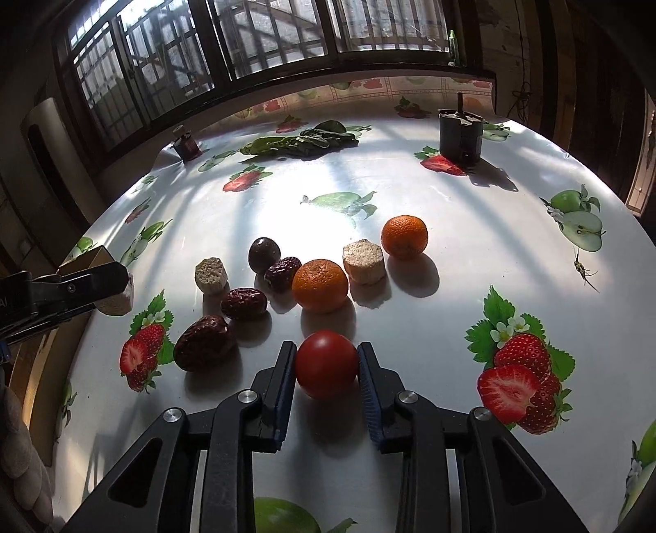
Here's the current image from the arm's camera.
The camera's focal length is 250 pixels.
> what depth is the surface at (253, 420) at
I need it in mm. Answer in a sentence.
I'd say 70 mm.
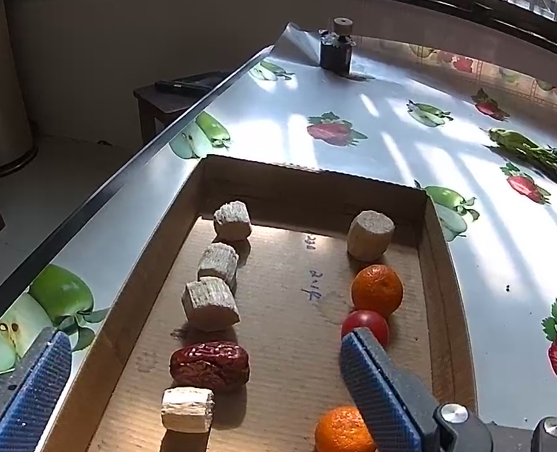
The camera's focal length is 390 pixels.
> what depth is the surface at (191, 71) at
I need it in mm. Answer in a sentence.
I'd say 1450 mm.
